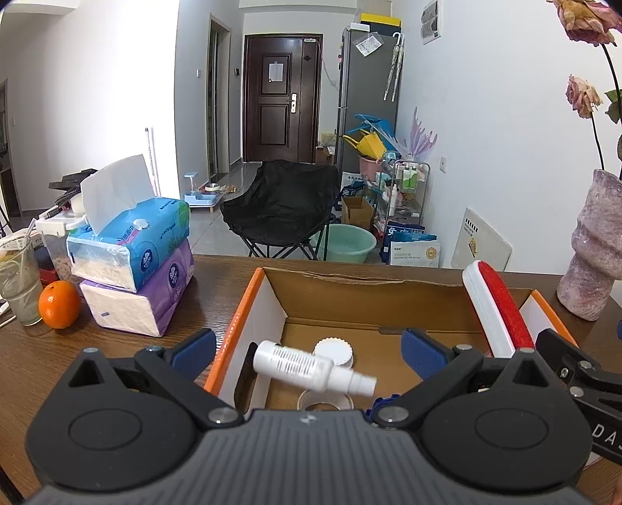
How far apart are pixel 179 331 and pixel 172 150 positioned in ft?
7.920

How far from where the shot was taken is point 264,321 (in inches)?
10.32

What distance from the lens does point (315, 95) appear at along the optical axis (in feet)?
12.656

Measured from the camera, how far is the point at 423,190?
1743 mm

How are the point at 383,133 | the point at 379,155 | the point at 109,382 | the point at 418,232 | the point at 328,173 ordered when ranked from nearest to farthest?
the point at 109,382, the point at 328,173, the point at 418,232, the point at 383,133, the point at 379,155

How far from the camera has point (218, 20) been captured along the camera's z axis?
240.3 centimetres

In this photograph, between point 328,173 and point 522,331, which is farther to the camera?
point 328,173

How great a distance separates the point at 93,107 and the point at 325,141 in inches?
125.28

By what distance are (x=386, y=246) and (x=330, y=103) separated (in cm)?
314.3

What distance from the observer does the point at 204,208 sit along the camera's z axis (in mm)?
2591

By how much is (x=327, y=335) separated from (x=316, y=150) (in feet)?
13.758

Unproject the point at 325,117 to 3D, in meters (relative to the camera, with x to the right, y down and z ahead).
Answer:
(0.239, -2.133, 4.014)

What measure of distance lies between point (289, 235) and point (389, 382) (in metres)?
1.117

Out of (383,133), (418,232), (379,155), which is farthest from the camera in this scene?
(379,155)

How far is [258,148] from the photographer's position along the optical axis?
4.291m

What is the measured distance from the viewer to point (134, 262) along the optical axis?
24.0cm

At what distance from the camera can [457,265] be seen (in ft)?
4.329

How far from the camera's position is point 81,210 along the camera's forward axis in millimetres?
283

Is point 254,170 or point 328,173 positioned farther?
point 254,170

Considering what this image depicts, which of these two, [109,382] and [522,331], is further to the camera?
[522,331]

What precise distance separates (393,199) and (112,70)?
2696 millimetres

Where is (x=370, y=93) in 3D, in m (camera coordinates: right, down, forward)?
(0.567, -1.561, 2.382)

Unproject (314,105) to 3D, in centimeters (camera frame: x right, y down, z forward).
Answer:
(6.3, -229.7, 393.4)
